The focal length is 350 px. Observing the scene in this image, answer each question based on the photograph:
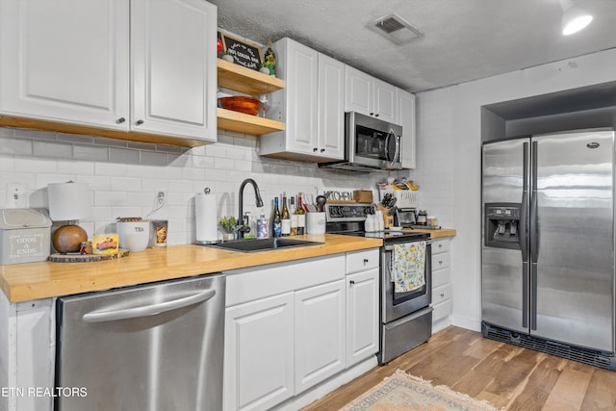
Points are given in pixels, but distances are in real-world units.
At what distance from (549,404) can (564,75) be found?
8.53ft

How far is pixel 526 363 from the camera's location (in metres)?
2.68

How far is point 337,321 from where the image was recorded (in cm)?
224

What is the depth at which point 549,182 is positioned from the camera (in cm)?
285

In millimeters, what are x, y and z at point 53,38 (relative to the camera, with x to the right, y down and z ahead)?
(-1073, -702, 1466)

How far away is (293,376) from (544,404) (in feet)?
5.08

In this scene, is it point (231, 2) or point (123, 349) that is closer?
point (123, 349)

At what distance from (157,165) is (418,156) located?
2.86 meters

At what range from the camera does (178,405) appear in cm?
146

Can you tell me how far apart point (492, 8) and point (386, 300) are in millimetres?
2074

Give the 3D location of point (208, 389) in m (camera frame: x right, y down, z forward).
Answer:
(-0.44, 0.82, 1.55)

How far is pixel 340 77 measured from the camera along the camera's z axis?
2855 millimetres

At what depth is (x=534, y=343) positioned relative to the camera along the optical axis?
294 centimetres

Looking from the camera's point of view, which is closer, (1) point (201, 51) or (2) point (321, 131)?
(1) point (201, 51)

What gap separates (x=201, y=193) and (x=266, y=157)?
67 centimetres

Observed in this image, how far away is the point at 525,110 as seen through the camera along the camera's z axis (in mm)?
3621

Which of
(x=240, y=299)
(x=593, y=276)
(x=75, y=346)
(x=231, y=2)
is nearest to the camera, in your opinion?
(x=75, y=346)

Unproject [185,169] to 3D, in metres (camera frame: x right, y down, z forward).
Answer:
(-0.80, -0.23, 2.26)

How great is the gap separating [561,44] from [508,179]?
1.10m

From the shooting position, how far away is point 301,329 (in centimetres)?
201

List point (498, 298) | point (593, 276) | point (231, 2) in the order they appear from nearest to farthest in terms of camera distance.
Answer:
point (231, 2) → point (593, 276) → point (498, 298)

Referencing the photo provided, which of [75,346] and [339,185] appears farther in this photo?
[339,185]

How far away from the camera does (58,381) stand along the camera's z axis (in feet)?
3.83
